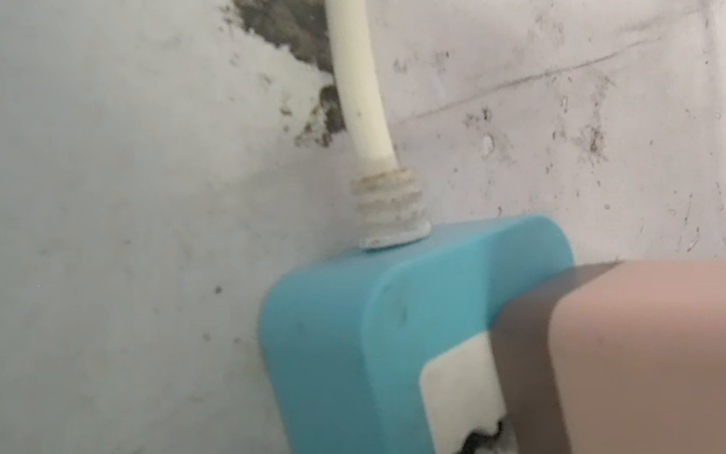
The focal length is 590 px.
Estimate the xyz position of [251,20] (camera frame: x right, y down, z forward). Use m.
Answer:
(-0.018, -0.032, 0.108)

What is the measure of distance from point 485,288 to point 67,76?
66 mm

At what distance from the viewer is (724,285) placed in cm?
6.7

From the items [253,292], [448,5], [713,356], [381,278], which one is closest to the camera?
[713,356]

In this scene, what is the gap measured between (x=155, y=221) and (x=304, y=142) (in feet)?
0.095

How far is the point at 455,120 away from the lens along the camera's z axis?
13.1 cm

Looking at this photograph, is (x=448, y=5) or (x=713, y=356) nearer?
(x=713, y=356)

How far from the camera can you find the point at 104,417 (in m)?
0.089

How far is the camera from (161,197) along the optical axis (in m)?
0.097

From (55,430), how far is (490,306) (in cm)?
6.4

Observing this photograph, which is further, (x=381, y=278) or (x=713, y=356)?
(x=381, y=278)

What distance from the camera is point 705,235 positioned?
0.644 feet

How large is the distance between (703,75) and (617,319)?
0.562 feet

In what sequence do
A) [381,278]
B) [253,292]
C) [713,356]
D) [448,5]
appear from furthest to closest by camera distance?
[448,5] > [253,292] > [381,278] > [713,356]

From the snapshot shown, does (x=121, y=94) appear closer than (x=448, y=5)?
Yes

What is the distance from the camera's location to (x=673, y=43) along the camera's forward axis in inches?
7.52

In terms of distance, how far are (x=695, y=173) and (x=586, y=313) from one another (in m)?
0.149

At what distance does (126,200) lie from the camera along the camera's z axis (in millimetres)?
94

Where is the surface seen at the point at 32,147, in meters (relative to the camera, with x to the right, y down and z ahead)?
(-0.043, -0.009, 0.089)

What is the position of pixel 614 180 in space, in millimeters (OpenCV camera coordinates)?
(74, -13, 165)

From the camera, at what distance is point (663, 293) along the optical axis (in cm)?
7.1

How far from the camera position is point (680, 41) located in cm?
19.3

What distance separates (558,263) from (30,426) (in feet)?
0.270
